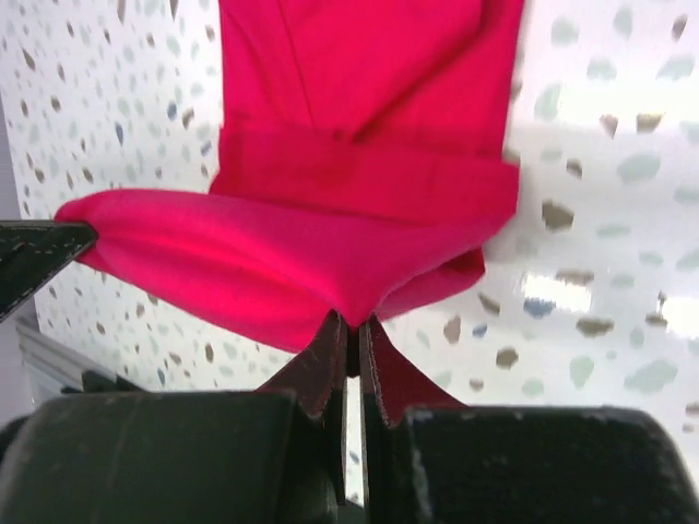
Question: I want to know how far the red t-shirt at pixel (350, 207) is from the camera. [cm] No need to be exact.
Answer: The depth is 30 cm.

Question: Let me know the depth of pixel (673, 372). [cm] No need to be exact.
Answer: Maybe 24 cm.

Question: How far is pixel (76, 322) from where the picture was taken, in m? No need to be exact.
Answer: 0.58 m.

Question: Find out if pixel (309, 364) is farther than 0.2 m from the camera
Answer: No.

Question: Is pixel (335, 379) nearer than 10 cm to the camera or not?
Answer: Yes.

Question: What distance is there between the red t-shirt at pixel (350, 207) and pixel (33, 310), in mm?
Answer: It's about 619 mm.

